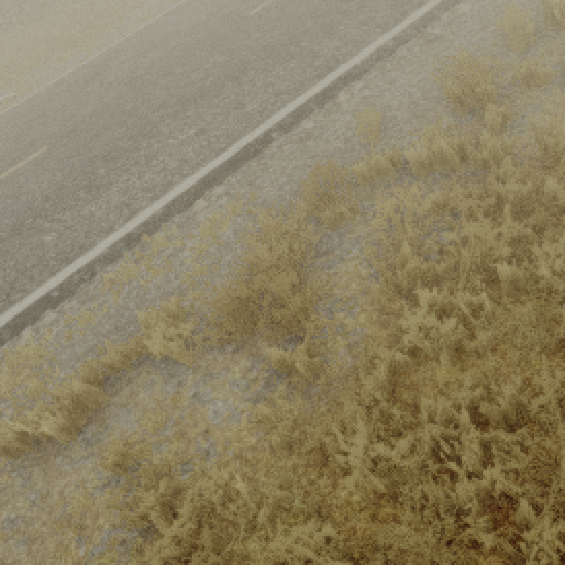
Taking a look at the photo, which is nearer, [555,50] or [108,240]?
[555,50]

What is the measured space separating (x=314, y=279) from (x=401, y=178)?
1.48 m

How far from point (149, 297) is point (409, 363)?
3203 mm

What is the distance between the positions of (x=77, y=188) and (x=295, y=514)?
6135 millimetres

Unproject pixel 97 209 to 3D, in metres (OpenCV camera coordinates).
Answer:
(-2.27, -0.99, 8.81)

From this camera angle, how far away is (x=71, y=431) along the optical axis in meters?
6.24

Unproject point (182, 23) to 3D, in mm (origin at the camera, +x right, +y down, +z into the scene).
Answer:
(-1911, -5156, 13012)

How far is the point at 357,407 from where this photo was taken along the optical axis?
4.65 metres

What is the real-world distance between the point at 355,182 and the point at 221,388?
8.67ft

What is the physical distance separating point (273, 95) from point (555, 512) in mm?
6671

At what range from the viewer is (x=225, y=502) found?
523 cm

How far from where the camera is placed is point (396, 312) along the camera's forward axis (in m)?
5.60

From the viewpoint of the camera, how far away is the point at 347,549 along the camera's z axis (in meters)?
4.40

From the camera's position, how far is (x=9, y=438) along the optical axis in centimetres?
619

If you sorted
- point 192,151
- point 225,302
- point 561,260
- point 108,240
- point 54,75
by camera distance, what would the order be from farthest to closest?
1. point 54,75
2. point 192,151
3. point 108,240
4. point 225,302
5. point 561,260

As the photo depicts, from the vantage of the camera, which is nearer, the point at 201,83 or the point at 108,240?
the point at 108,240

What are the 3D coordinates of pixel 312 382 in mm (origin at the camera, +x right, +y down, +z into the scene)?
(278, 777, 5452)

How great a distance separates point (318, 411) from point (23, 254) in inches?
198

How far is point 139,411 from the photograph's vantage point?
615cm

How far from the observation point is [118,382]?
6.55 meters

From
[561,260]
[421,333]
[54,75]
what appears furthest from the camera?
[54,75]

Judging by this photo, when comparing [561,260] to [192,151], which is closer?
[561,260]

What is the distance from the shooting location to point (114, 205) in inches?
343
